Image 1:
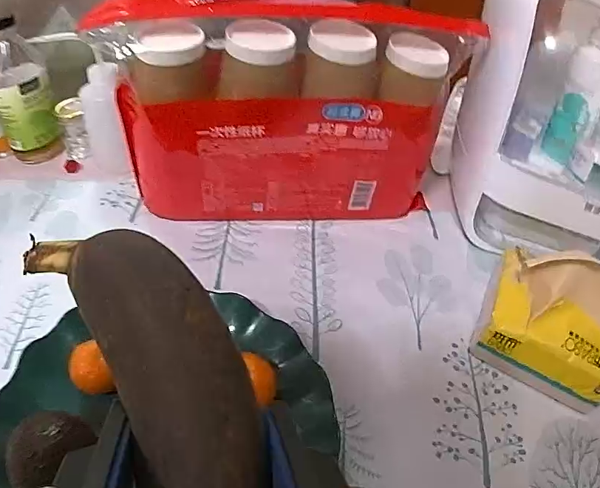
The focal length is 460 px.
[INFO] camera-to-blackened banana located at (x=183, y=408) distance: 0.091 m
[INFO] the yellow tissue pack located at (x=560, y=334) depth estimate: 0.317 m
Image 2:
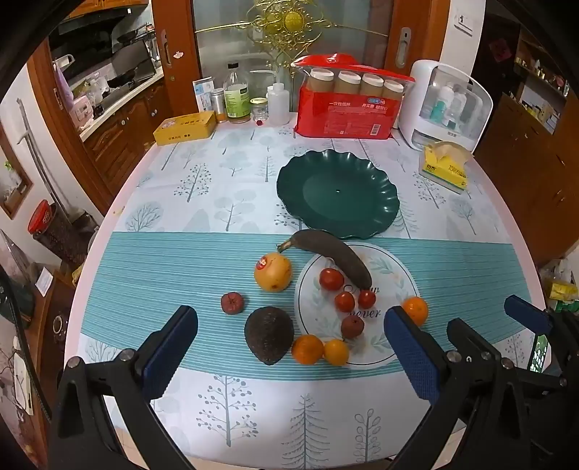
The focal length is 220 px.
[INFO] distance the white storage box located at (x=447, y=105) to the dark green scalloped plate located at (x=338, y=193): 0.513 m
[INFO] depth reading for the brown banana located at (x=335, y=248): 0.327 m
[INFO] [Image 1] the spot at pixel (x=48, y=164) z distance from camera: 0.501 m
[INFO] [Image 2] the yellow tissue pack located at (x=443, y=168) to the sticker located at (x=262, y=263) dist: 0.496 m
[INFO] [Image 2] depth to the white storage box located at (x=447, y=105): 0.451 m
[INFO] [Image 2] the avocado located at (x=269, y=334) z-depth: 0.237 m
